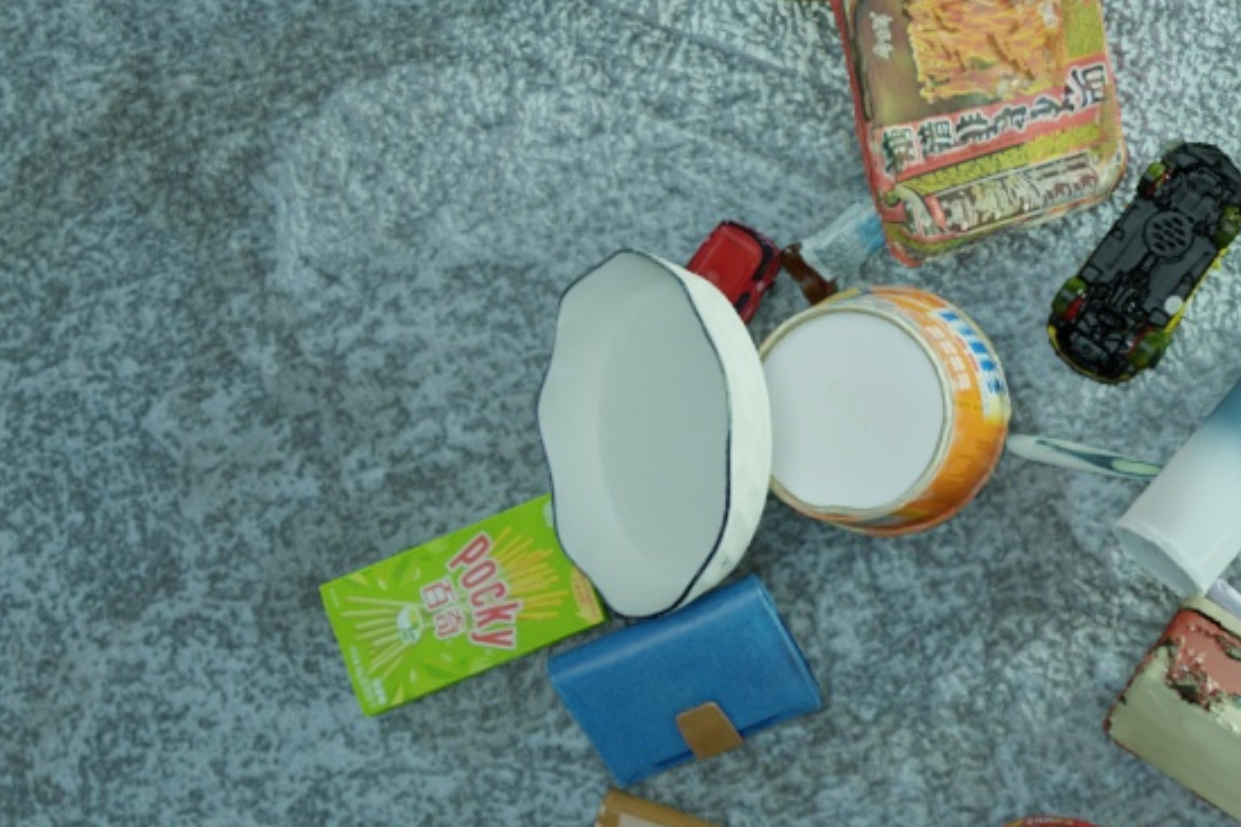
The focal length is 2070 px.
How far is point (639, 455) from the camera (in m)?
1.14
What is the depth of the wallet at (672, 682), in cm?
118.9
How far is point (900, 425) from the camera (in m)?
1.12
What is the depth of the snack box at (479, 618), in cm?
124.1
